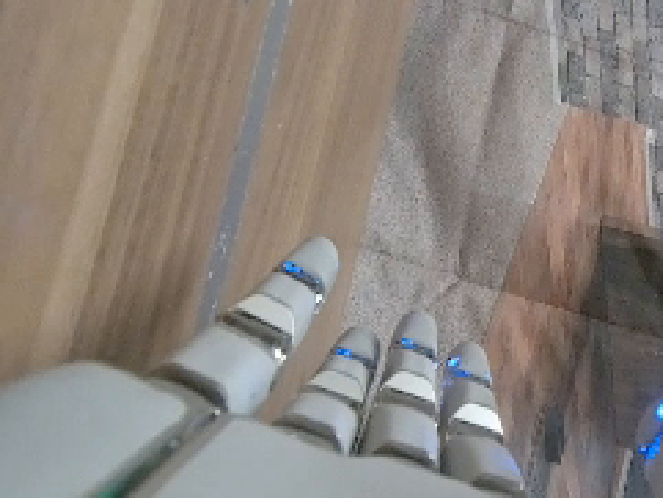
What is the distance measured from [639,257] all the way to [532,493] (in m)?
0.208

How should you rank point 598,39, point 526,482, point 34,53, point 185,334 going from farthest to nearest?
point 598,39 → point 526,482 → point 185,334 → point 34,53

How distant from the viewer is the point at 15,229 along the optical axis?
14.3 centimetres

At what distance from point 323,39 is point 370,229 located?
0.230 meters

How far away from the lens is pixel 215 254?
237 mm

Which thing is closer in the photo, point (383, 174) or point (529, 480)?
point (529, 480)

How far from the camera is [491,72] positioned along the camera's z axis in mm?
534

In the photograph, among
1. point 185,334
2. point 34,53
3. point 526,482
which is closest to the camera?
point 34,53

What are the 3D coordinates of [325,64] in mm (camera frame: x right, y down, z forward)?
(1, -82, 319)

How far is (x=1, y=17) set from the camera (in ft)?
0.432

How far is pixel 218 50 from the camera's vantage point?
0.210 meters

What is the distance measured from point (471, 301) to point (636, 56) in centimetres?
26.2

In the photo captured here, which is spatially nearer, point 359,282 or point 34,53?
point 34,53

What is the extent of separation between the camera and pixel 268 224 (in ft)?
0.928

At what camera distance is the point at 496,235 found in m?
0.507

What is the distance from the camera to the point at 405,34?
52.9cm

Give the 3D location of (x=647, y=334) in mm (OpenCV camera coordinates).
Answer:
(267, 66, 469)

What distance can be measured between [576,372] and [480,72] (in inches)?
10.10

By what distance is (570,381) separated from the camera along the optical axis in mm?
476

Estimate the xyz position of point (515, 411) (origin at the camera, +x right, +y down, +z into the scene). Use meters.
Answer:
(0.150, 0.124, 0.477)

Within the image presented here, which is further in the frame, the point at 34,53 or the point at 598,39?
the point at 598,39

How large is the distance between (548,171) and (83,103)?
1.395 ft

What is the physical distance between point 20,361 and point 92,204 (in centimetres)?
3.5
